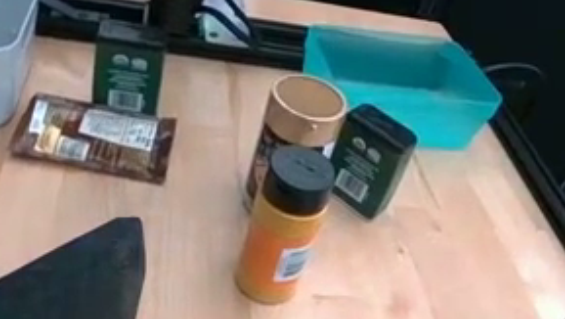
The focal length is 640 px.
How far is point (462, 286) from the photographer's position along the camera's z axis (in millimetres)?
509

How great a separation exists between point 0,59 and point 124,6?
234 millimetres

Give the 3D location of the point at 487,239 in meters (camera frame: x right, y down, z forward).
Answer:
(0.182, 0.071, 0.562)

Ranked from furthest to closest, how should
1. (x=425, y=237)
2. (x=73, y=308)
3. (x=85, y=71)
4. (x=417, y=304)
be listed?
1. (x=85, y=71)
2. (x=425, y=237)
3. (x=417, y=304)
4. (x=73, y=308)

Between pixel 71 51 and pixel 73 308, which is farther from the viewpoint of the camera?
pixel 71 51

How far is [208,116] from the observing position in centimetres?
60.4

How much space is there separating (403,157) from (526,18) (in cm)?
102.5

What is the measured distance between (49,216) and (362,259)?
0.24 metres

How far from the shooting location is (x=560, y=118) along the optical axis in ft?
5.07

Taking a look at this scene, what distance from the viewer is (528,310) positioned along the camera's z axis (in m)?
0.51

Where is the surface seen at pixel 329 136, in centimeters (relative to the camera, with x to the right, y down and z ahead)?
(3.4, -1.8, 46.2)

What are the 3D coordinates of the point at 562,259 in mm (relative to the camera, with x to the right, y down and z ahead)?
(250, 89, 564)

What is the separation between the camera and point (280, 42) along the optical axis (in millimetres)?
723

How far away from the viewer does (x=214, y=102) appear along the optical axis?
62.4 cm

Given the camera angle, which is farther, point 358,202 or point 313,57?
point 313,57

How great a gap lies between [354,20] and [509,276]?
0.43 metres

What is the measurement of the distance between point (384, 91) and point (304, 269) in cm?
20.6

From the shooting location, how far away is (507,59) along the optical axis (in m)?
1.44

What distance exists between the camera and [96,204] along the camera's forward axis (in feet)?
1.59

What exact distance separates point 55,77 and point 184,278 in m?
0.26

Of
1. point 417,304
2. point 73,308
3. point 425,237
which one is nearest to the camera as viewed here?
point 73,308

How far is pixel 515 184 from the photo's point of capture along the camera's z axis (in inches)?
25.17

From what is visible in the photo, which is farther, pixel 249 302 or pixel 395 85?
pixel 395 85
